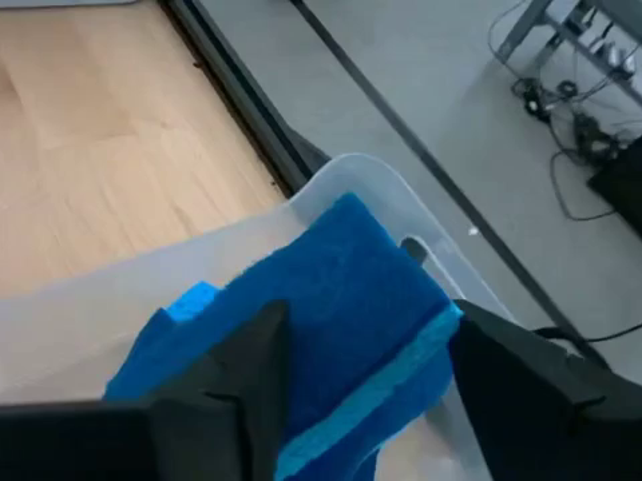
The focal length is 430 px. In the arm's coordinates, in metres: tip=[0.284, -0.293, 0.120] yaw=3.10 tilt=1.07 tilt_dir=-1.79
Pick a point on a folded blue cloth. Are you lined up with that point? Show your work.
Folded blue cloth: at (332, 301)
Spot straight below the gripper: (375, 316)
Gap right in the image ≈ -0.015 m
Gap up in the image ≈ -0.005 m (measured parallel to the ground, though from here the point appears above the landing spot)
Image right, in the arm's axes = (cos(yaw), sin(yaw)) = (cos(3.10), sin(3.10)) = (-0.999, 0.042)
Image up, in the arm's axes = (-sin(yaw), cos(yaw)) = (-0.042, -0.999)
Move = gap right * image right + gap up * image up = -0.015 * (-0.999, 0.042) + (-0.005) * (-0.042, -0.999) = (0.015, 0.004) m
New position = tip + move = (0.284, -0.293) + (0.015, 0.004) = (0.299, -0.289) m
Length of the move = sqrt(0.015^2 + 0.004^2) = 0.016 m
Lined up (within 0.02 m)? 0.016 < 0.02, so yes
